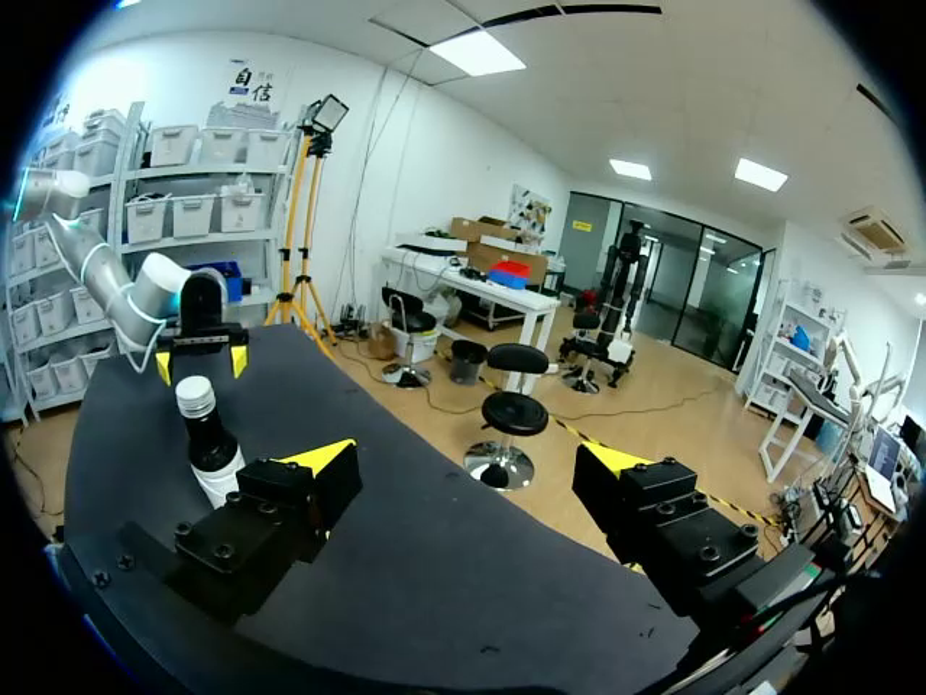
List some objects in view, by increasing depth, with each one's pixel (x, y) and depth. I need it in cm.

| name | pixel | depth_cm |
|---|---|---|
| white storage bin | [265, 148] | 120.7 |
| white storage bin | [239, 212] | 123.2 |
| black office chair | [502, 465] | 145.3 |
| yellow tripod | [314, 144] | 147.0 |
| white desk | [534, 306] | 175.3 |
| black office chair | [408, 314] | 181.9 |
| black trash bin | [468, 355] | 222.0 |
| cardboard box | [470, 230] | 306.9 |

